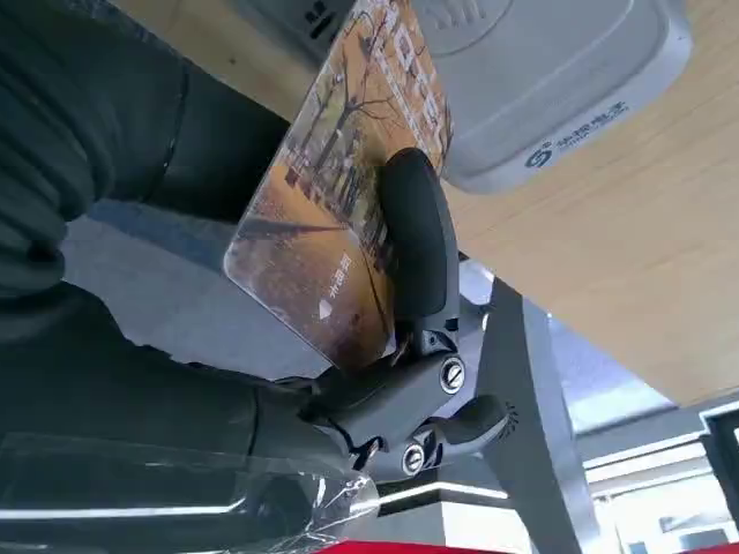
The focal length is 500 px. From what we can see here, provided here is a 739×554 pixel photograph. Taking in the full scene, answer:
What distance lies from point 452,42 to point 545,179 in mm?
94

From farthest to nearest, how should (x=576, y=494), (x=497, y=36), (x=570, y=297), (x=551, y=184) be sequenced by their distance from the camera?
(x=576, y=494) > (x=570, y=297) > (x=551, y=184) > (x=497, y=36)

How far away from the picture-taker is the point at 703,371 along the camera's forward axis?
0.425m

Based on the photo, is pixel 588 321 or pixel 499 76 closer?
pixel 499 76

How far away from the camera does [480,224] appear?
0.242 meters

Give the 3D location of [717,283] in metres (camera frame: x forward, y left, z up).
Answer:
(0.299, -0.223, -0.004)

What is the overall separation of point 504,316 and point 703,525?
2904 millimetres

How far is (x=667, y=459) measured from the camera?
3334mm

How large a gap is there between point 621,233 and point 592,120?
11.6 centimetres

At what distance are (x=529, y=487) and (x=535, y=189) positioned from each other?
109.6 cm

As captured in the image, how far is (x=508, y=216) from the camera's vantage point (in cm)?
23.7

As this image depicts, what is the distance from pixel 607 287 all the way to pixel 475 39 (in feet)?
0.677

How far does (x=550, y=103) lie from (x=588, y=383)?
2.773m

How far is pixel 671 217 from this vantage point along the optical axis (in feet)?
0.796

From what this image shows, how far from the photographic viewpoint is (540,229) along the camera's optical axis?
0.246 metres

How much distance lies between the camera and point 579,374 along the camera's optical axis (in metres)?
2.495

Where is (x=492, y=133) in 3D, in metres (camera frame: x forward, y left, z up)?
(0.161, -0.040, 0.047)

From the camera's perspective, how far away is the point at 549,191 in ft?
0.737

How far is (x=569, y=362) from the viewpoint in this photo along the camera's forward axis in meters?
2.364

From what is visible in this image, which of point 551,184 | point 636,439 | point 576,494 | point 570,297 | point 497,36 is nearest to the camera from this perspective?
point 497,36

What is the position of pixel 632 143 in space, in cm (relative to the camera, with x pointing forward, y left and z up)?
(20.2, -11.1, 5.7)

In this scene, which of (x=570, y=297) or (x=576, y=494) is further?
(x=576, y=494)
